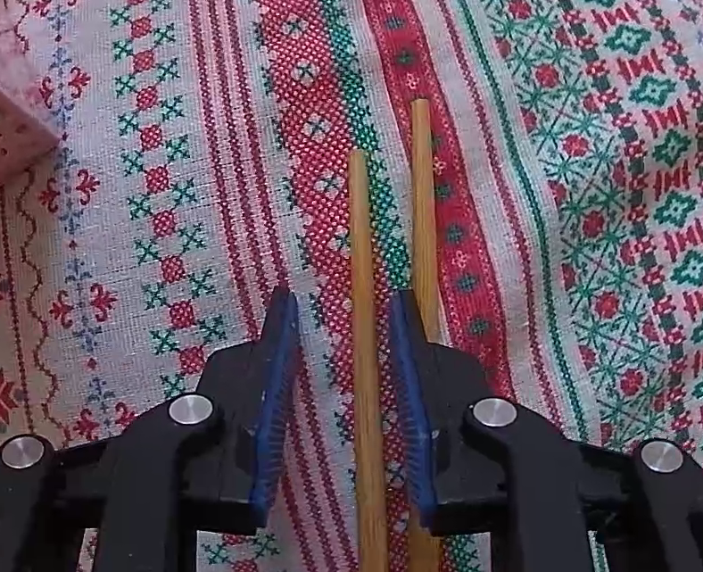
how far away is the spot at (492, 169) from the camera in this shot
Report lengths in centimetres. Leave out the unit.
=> 13.8
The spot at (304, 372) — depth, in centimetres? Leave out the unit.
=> 13.3
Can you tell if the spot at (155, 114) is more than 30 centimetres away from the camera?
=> No.
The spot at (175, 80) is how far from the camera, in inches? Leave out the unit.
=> 5.2
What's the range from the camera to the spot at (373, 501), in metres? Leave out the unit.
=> 0.125
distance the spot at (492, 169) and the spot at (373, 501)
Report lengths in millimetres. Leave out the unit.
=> 88
